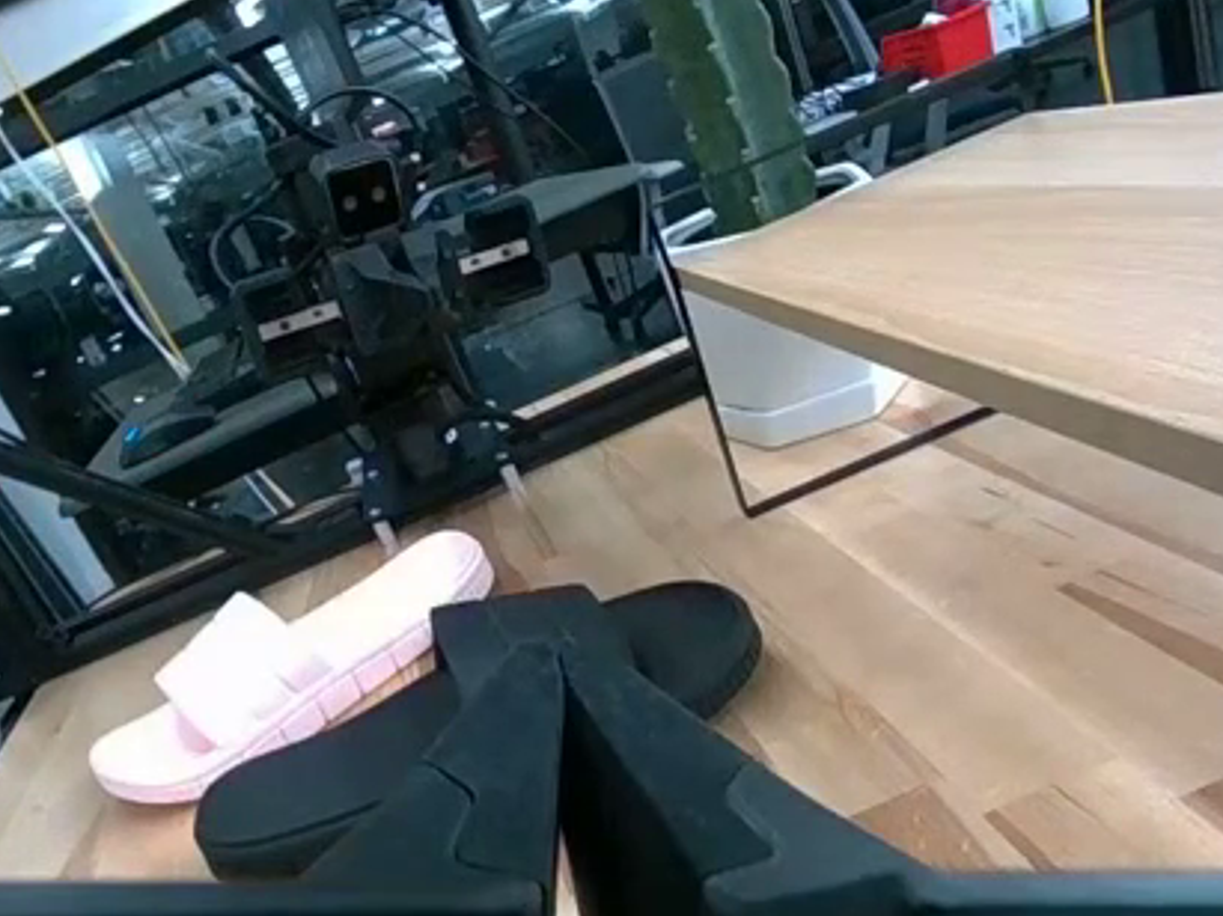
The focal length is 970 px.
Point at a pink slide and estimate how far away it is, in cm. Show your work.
Location: (266, 676)
Opposite edges: (102, 785), (463, 532)
Size in the image = sqrt((463 - 102)^2 + (785 - 532)^2) = 441 px
Actual size: about 25.1 cm
Distance from the camera = focal length * actual size / size in the image = 970 * 25.1 / 441 = 55.2 cm
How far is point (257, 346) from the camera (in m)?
0.574
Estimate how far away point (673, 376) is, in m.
0.792
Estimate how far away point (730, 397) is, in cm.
62.8
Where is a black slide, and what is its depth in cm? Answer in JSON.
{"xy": [293, 798], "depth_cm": 41.5}
